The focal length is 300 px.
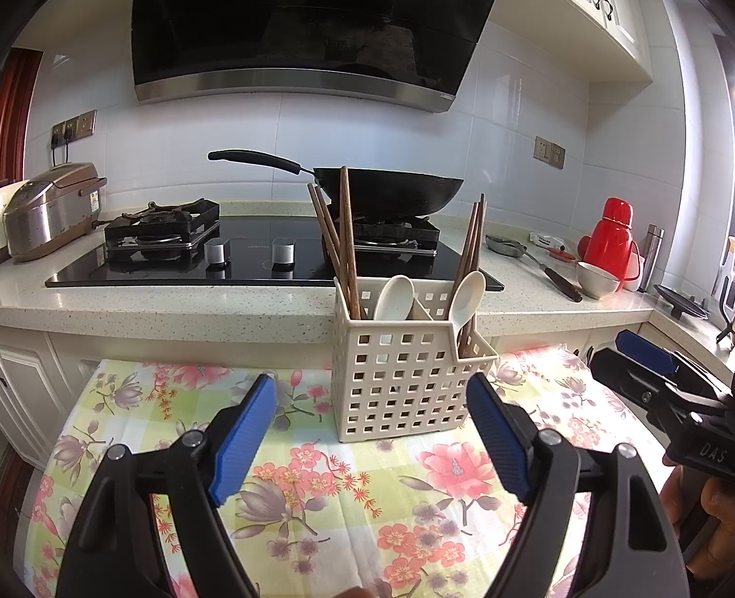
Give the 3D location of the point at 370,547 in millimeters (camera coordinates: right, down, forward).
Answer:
(2, 197, 173)

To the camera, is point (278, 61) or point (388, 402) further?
point (278, 61)

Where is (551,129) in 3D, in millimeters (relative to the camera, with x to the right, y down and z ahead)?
(718, -667, 852)

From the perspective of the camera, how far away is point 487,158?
0.87 m

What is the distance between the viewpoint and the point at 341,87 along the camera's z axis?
62.3 cm

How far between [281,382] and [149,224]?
0.38m

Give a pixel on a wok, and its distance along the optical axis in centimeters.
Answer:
(388, 193), 46.8 centimeters

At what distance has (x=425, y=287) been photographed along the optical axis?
29.8 centimetres

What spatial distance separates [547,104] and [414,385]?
1195 millimetres

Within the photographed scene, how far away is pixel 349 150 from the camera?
2.580 ft

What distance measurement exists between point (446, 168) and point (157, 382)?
935mm

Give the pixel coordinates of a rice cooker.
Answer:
(52,208)

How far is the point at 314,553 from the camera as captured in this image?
162mm

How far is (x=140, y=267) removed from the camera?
14.09 inches

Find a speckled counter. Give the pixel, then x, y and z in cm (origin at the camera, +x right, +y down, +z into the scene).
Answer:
(181,304), at (-21.6, 0.5, 29.5)

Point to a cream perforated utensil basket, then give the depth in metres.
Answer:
(402, 385), 0.247 metres

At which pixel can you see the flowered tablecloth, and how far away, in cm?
(325,505), 20.6 cm

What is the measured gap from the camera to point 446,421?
29.0 cm

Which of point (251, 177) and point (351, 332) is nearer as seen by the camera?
point (351, 332)

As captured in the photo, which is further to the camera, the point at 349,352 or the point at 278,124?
the point at 278,124

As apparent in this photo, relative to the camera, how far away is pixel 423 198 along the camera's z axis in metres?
0.48

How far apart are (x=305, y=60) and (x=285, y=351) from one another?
2.233 feet
